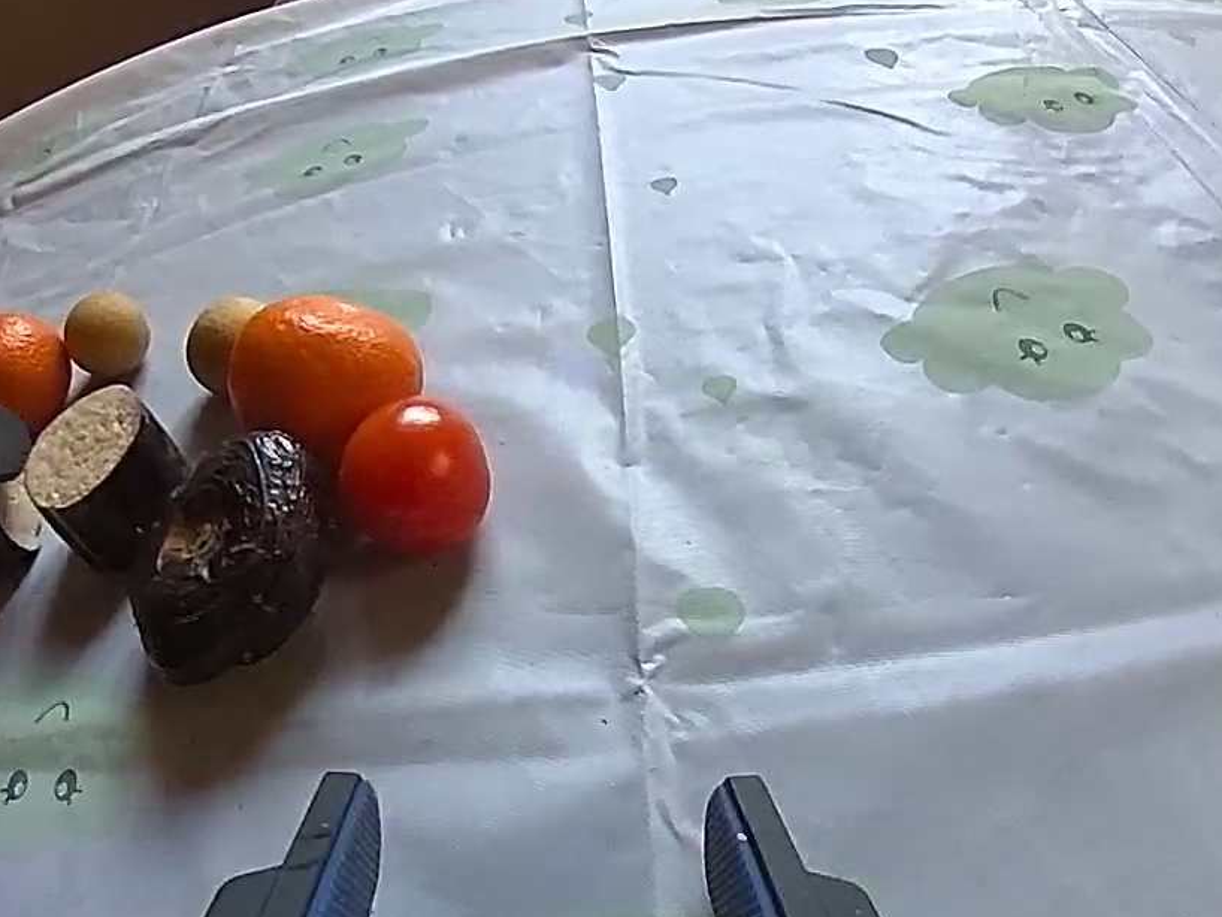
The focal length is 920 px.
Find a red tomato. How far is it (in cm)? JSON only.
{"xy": [416, 460], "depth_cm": 16.0}
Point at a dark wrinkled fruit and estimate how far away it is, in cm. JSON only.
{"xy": [226, 587], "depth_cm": 15.0}
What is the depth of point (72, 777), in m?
0.16
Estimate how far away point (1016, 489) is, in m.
0.15
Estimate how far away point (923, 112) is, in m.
0.23
